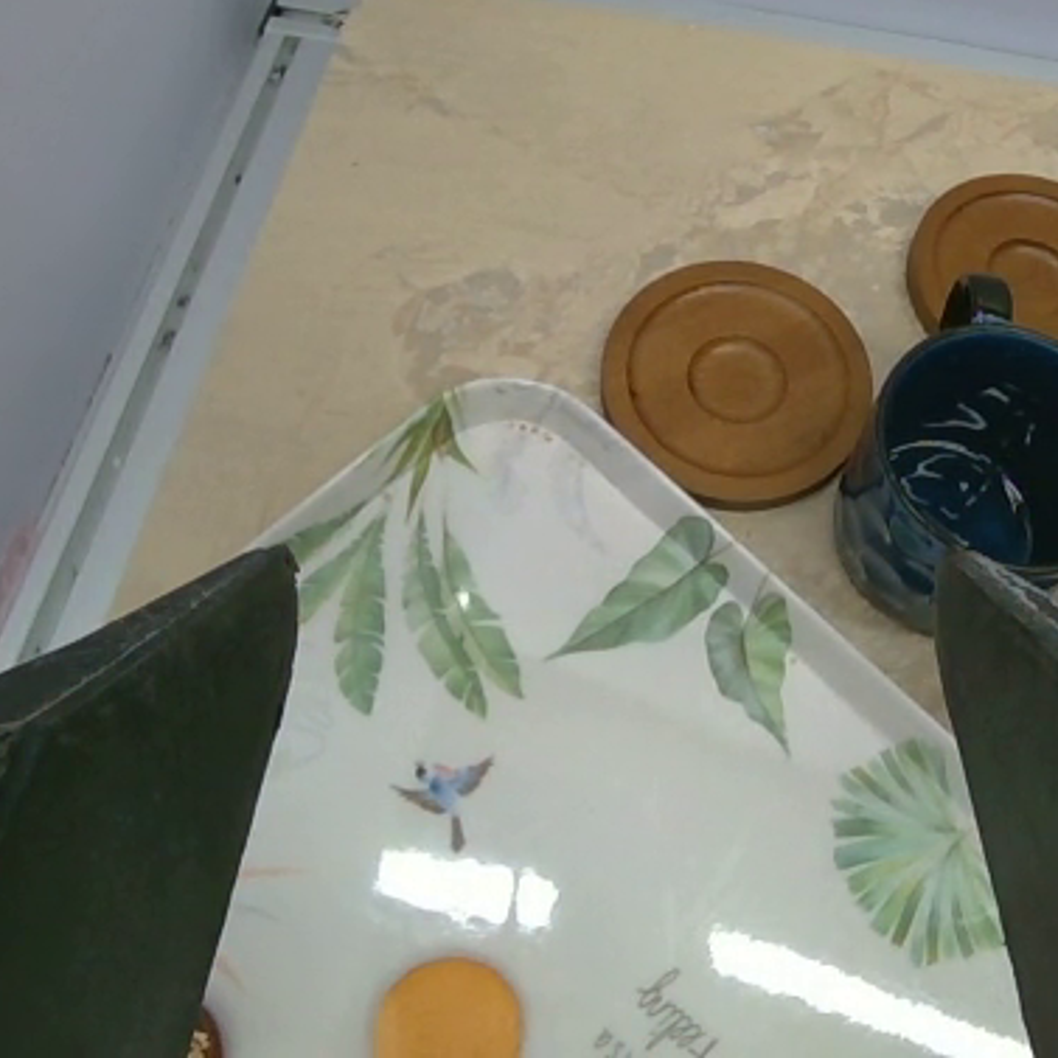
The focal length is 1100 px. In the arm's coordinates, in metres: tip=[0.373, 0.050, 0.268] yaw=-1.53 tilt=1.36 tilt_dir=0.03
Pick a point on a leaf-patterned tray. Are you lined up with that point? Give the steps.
Leaf-patterned tray: pixel (582, 756)
Going straight down, the gripper lands at: (592, 832)
Offset right in the image ≈ -0.004 m
Offset up in the image ≈ 0.024 m
Image right, in the arm's axes = (cos(yaw), sin(yaw)) = (cos(-1.53), sin(-1.53)) = (0.041, -0.999)
Image up, in the arm's axes = (-sin(yaw), cos(yaw)) = (0.999, 0.041)
Move = offset right × image right + offset up × image up = -0.004 × (0.041, -0.999) + 0.024 × (0.999, 0.041) = (0.024, 0.005) m
New position = tip + move = (0.373, 0.050) + (0.024, 0.005) = (0.397, 0.055) m
Distance to move = √(0.024² + 0.005²) = 0.025 m
Lined up (within 0.02 m)? 0.025 ≥ 0.02, so no
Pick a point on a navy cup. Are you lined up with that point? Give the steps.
Navy cup: pixel (1000, 447)
Going straight down, the gripper lands at: (592, 832)
Offset right in the image ≈ 0.146 m
Offset up in the image ≈ 0.129 m
Image right, in the arm's axes = (cos(yaw), sin(yaw)) = (cos(-1.53), sin(-1.53)) = (0.041, -0.999)
Image up, in the arm's axes = (-sin(yaw), cos(yaw)) = (0.999, 0.041)
Move = offset right × image right + offset up × image up = 0.146 × (0.041, -0.999) + 0.129 × (0.999, 0.041) = (0.135, -0.141) m
New position = tip + move = (0.373, 0.050) + (0.135, -0.141) = (0.508, -0.091) m
Distance to move = √(0.135² + (-0.141)²) = 0.195 m
Lined up (within 0.02 m)? 0.195 ≥ 0.02, so no
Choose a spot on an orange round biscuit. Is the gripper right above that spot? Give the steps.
Orange round biscuit: pixel (450, 1008)
Going straight down, the gripper lands at: (592, 832)
Offset right in the image ≈ -0.041 m
Offset up in the image ≈ -0.051 m
Image right, in the arm's axes = (cos(yaw), sin(yaw)) = (cos(-1.53), sin(-1.53)) = (0.041, -0.999)
Image up, in the arm's axes = (-sin(yaw), cos(yaw)) = (0.999, 0.041)
Move = offset right × image right + offset up × image up = -0.041 × (0.041, -0.999) + (-0.051) × (0.999, 0.041) = (-0.053, 0.039) m
New position = tip + move = (0.373, 0.050) + (-0.053, 0.039) = (0.320, 0.089) m
Distance to move = √((-0.053)² + 0.039²) = 0.066 m
Lined up (within 0.02 m)? 0.066 ≥ 0.02, so no
